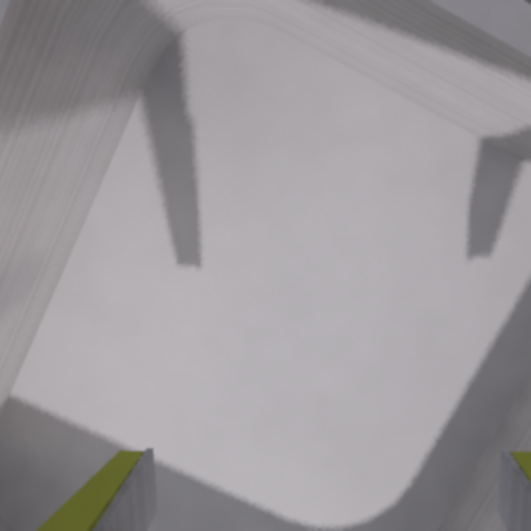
How far left or right, up or down, and forward or back must the fingertips move to reach pixel <336, 82>, in cm? A rough figure will do. Return JSON. Count right and up and forward as positive.
Answer:
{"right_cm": 0, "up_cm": 10, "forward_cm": 6}
Where's the bin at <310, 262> relative to you, gripper frame, all three ways, in cm? A rough figure will do. Return JSON. Count right and up and forward as positive.
Answer:
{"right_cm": -1, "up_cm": 4, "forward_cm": 6}
How far are the gripper fingertips from pixel <177, 350>, in cm? A rough figure will do. Return JSON.
Answer:
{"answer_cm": 8}
Distance from the jaw tips to pixel <321, 28> along the approach axis, in cm? A rough figure will do. Return JSON.
Answer:
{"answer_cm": 4}
